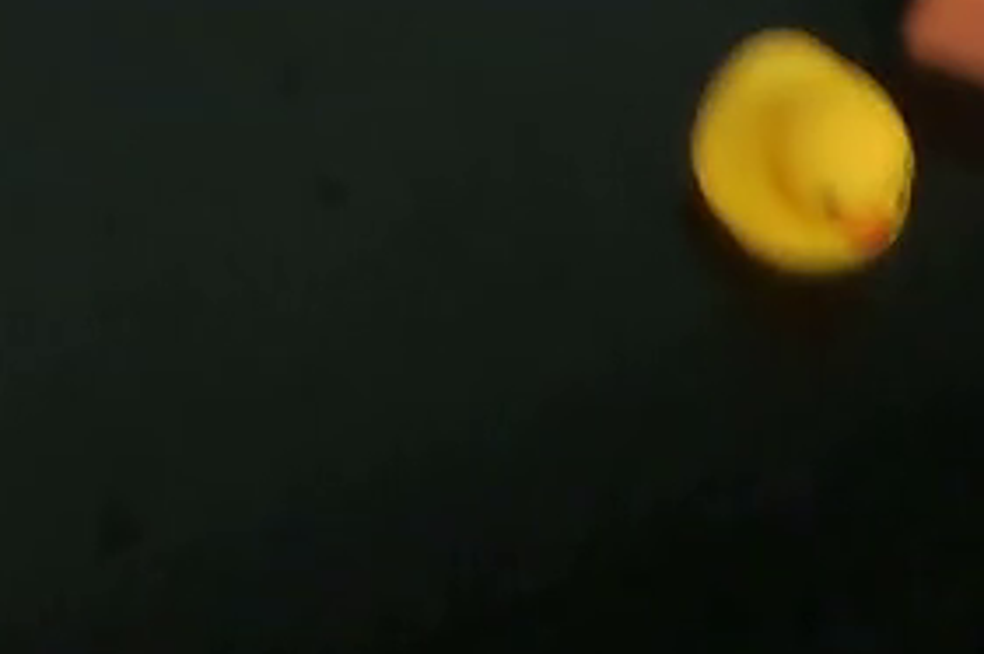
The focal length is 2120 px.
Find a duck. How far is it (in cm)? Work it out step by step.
Position in the image: (803, 148)
Endpoints: (716, 72), (892, 248)
Size in pixels = √((892 − 716)² + (248 − 72)²) = 249 px
Real size ≈ 5.7 cm
Distance from the camera = focal length × real size ÷ size in pixels = 2120 × 5.7 ÷ 249 = 48.5 cm
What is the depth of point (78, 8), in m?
0.519
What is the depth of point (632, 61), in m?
0.513
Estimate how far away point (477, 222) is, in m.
0.490
